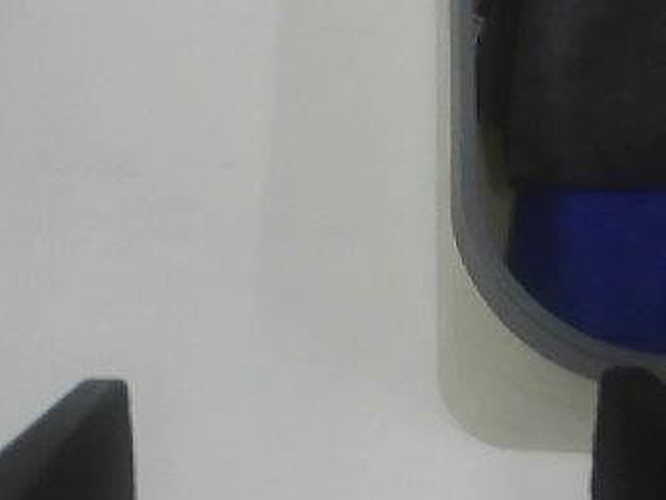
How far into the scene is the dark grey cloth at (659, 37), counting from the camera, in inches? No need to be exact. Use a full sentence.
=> The camera is separated from the dark grey cloth at (659, 37) by 19 inches.
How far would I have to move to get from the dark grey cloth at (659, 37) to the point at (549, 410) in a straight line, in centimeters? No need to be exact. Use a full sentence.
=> The vector from the dark grey cloth at (659, 37) to the point at (549, 410) has a length of 23 centimeters.
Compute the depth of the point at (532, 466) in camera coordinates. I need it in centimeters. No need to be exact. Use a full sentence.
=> The point at (532, 466) appears at a camera distance of 44 centimeters.
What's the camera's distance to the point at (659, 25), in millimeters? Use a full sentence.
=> The camera sees the point at (659, 25) at a depth of 476 millimeters.
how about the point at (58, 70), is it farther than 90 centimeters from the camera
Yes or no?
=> no
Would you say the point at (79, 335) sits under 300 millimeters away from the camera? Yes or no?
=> no
